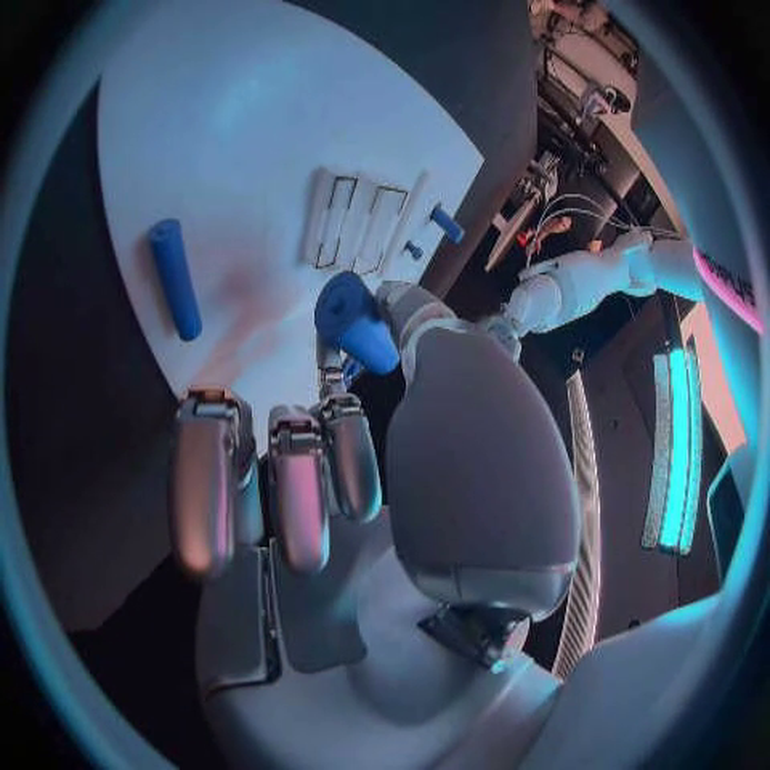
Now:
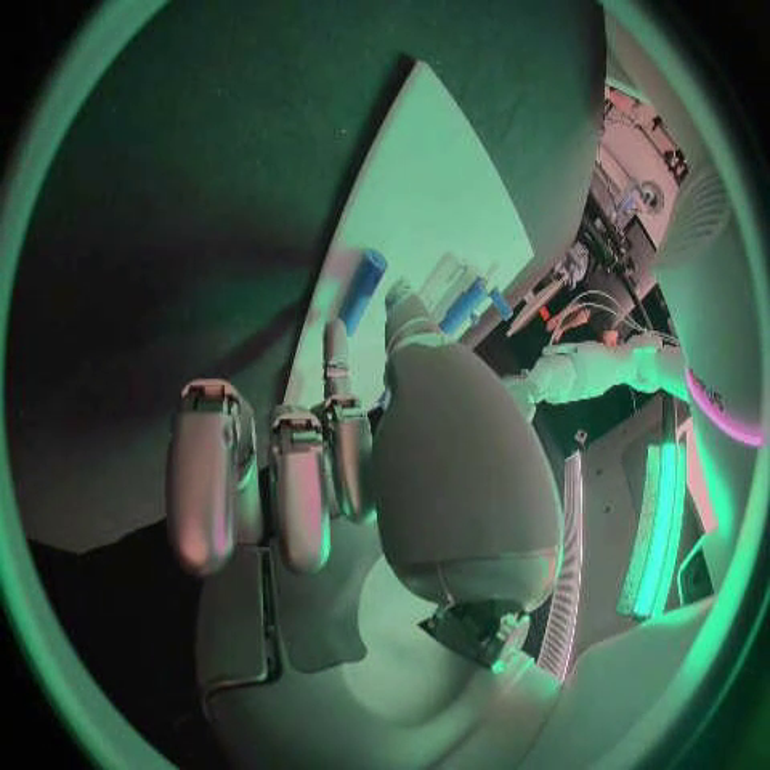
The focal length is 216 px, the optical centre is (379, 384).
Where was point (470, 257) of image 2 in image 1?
[370, 168]
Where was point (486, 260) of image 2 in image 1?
[404, 170]
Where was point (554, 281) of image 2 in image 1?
[526, 202]
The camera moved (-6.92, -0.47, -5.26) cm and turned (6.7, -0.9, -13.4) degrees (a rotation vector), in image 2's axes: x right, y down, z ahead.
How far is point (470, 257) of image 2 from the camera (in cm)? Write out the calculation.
In image 1: (370, 168)
Lens distortion: too large to triangulate
Depth by eye ≈ 19.2 cm
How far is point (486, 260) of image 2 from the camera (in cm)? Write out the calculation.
In image 1: (404, 170)
Lens distortion: too large to triangulate
Depth by eye ≈ 21.8 cm
